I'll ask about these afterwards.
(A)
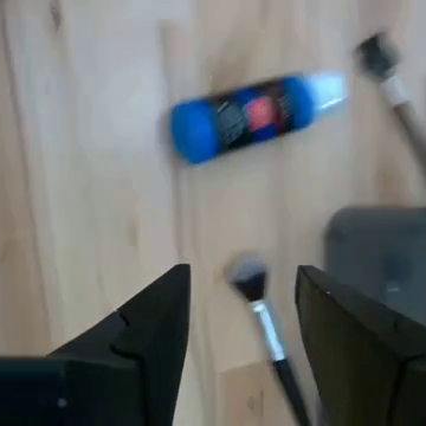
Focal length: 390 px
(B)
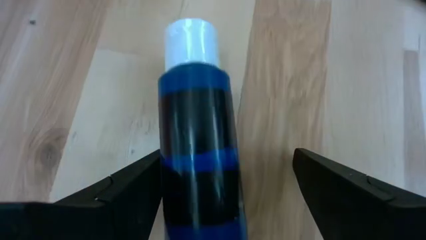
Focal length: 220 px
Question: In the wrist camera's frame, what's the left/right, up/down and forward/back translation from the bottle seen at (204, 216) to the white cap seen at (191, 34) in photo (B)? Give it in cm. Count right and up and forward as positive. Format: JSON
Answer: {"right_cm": -0.7, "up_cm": 7.0, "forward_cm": 1.9}

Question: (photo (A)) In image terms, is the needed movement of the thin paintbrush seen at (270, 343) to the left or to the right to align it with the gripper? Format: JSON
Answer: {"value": "left"}

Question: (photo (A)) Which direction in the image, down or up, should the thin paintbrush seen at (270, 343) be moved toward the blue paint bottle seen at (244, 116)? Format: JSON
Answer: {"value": "up"}

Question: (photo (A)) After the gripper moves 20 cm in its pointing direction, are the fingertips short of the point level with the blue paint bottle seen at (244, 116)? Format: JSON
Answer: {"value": false}

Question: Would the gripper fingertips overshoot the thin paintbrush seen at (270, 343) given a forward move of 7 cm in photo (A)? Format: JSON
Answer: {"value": false}

